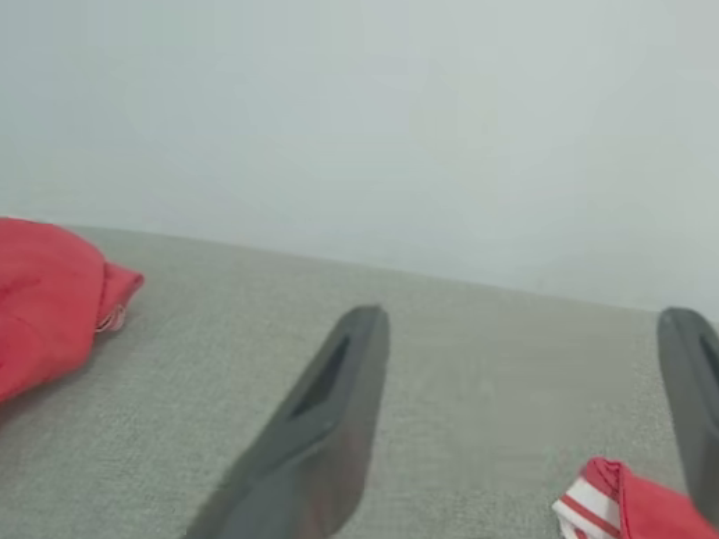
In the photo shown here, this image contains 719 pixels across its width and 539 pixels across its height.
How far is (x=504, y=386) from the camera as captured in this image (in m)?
0.346

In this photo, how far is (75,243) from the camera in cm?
38.2

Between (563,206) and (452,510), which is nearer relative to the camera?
(452,510)

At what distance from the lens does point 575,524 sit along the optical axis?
252 millimetres

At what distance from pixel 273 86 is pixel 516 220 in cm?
24.7

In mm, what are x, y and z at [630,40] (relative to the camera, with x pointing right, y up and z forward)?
(232, 200, 551)

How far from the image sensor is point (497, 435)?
0.309 m

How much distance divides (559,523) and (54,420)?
0.217 metres

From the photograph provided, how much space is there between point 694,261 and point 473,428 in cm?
41.9

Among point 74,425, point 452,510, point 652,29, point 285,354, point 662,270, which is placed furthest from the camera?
point 662,270

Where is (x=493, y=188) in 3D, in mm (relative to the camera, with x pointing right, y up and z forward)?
(125, 77, 617)

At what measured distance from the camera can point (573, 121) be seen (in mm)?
584

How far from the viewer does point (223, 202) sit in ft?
2.163

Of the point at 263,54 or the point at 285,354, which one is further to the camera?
the point at 263,54

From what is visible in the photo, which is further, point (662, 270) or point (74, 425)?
point (662, 270)

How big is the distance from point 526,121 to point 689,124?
0.149 meters

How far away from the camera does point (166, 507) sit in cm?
26.4

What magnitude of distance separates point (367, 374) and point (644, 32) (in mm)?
558

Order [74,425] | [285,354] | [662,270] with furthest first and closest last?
1. [662,270]
2. [285,354]
3. [74,425]

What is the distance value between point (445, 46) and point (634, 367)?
13.10 inches

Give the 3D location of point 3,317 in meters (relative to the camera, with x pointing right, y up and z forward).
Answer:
(-0.152, -0.021, 0.322)

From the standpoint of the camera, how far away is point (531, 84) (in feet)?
1.894

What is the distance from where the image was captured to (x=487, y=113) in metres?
0.593
